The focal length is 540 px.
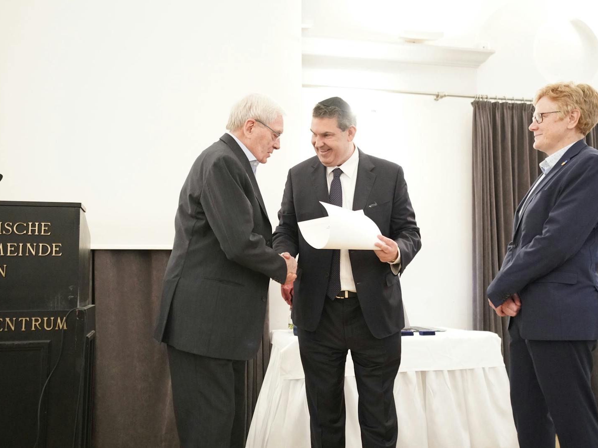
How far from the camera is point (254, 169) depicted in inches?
85.1

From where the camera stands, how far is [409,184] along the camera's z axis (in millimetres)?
4204

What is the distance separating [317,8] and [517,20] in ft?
5.58

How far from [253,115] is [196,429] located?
1160mm

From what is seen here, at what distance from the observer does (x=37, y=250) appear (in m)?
1.94

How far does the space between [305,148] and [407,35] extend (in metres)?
1.18

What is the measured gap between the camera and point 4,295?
1916 mm

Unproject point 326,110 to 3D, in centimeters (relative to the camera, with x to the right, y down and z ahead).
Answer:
(11, -45, 216)

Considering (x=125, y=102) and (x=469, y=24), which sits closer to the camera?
(x=125, y=102)

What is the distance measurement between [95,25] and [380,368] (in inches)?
111

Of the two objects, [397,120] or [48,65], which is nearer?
[48,65]

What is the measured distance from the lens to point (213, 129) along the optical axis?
355cm

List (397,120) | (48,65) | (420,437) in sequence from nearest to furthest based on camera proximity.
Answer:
(420,437)
(48,65)
(397,120)

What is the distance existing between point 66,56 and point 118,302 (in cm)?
160

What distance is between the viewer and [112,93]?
348 cm

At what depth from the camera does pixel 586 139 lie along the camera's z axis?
14.3 ft

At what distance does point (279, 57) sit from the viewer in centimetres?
364

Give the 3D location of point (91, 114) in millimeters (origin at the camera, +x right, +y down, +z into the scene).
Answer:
(-1311, -695, 3444)

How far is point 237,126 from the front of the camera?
2115 mm

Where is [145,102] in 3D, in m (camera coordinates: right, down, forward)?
(-0.99, -0.78, 3.51)

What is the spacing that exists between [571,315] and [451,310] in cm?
244

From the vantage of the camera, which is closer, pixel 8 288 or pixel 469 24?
pixel 8 288

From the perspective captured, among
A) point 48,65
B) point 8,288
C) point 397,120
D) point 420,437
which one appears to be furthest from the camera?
point 397,120
